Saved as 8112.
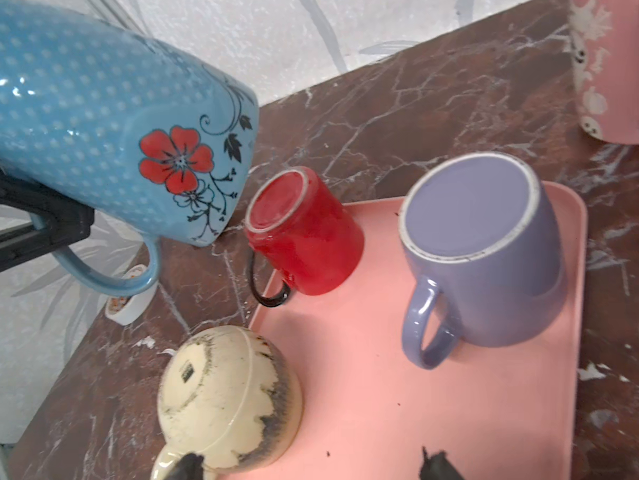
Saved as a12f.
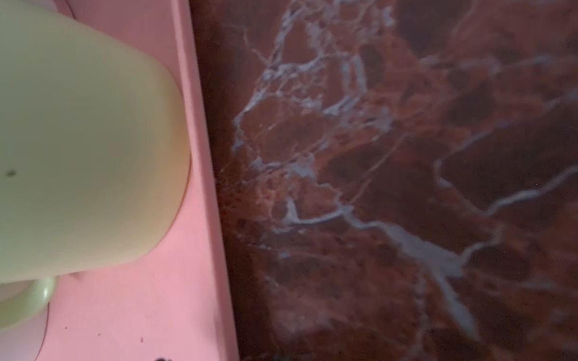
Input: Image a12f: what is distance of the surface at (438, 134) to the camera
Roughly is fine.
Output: 9 cm
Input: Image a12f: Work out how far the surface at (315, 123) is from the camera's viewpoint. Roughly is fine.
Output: 10 cm
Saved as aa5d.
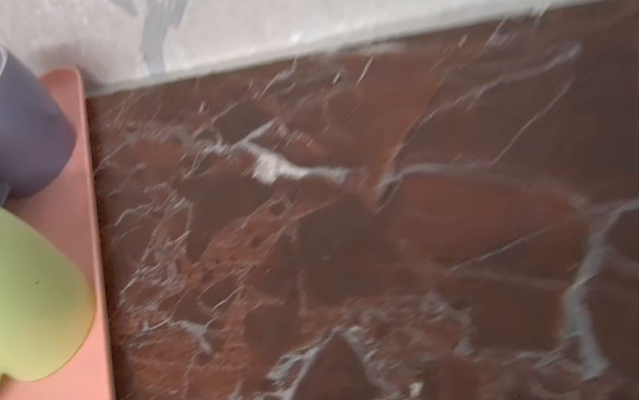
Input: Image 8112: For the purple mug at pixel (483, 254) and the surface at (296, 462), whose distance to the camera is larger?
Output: the surface at (296, 462)
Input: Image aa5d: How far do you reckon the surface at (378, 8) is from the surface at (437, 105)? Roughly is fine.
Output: 11 cm
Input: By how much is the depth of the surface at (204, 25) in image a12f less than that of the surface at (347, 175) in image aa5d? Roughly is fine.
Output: 23 cm
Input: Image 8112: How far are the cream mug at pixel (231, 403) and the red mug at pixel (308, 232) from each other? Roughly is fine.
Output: 14 cm
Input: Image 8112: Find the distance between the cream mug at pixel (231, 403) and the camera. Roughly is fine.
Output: 23 cm
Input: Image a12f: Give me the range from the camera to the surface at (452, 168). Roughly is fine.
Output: 9 cm
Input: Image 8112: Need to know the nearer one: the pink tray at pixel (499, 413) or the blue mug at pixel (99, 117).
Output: the blue mug
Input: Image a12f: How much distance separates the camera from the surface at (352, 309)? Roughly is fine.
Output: 9 cm
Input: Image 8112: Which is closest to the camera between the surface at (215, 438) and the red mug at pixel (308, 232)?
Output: the surface at (215, 438)
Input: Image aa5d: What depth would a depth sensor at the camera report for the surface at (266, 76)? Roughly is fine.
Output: 42 cm
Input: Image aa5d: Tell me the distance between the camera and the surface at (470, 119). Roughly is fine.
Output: 36 cm
